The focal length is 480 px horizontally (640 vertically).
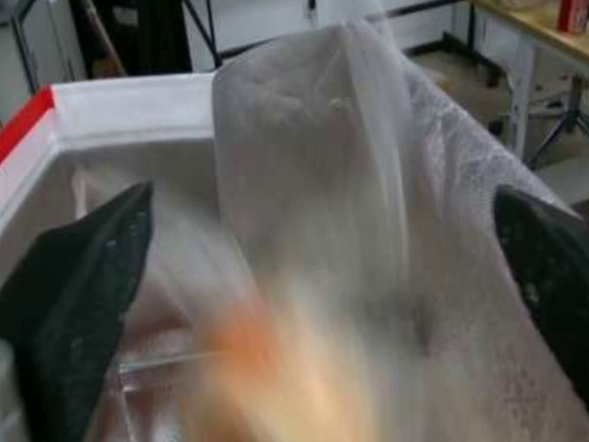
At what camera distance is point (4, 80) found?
4.986 feet

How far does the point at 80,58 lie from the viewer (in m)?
2.41

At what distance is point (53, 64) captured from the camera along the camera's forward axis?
76.73 inches

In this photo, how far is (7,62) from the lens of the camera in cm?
150.6

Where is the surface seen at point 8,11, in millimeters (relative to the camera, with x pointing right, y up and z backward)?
(-941, 516, -1500)

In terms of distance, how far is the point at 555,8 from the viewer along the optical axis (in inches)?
45.34

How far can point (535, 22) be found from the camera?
1.13 metres

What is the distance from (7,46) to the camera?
1492mm

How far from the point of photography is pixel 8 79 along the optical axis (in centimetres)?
152.2

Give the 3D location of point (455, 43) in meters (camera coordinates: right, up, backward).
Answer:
(0.967, 0.800, -2.830)

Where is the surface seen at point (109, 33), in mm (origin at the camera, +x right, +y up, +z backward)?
(-987, 748, -2464)

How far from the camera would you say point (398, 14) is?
9.064ft
